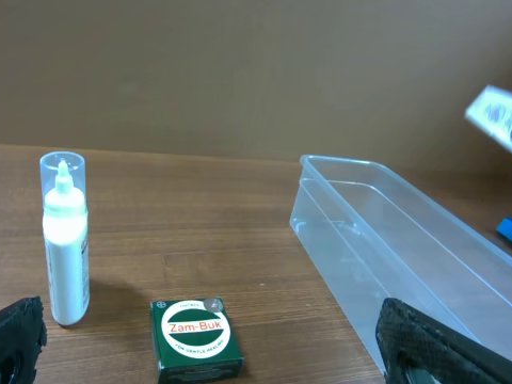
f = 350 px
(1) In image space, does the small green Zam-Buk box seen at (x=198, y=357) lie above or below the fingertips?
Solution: below
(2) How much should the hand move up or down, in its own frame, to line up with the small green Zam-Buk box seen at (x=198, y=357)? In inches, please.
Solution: down: 5.9 inches
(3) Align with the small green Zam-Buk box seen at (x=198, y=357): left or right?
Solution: left
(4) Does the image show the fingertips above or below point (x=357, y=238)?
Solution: below
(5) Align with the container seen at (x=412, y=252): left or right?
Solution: right
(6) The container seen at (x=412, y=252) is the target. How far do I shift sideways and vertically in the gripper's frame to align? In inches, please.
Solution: right: 9.5 inches; down: 6.9 inches
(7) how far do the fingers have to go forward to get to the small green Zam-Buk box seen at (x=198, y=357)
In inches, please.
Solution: approximately 4.1 inches
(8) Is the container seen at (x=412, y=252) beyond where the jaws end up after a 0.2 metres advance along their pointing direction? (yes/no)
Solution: yes
